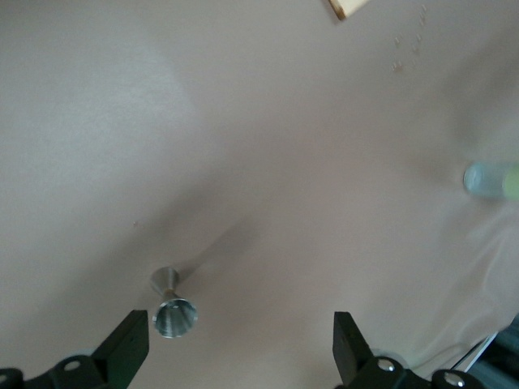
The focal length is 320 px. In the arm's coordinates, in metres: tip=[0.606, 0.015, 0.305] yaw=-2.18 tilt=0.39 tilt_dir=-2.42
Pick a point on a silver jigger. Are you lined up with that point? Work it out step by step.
Silver jigger: pixel (175, 316)
Spot straight below the gripper: (174, 207)
Offset right in the image ≈ -0.019 m
Offset up in the image ≈ -0.107 m
Image right, in the arm's axes = (cos(yaw), sin(yaw)) = (cos(-2.18), sin(-2.18)) = (-0.572, -0.820)
Image up, in the arm's axes = (-sin(yaw), cos(yaw)) = (0.820, -0.572)
Move = offset right × image right + offset up × image up = -0.019 × (-0.572, -0.820) + (-0.107) × (0.820, -0.572) = (-0.077, 0.077) m
New position = tip + move = (0.606, 0.015) + (-0.077, 0.077) = (0.529, 0.092) m
Length of the move = √((-0.077)² + 0.077²) = 0.109 m
Lined up (within 0.02 m)? 0.109 ≥ 0.02, so no
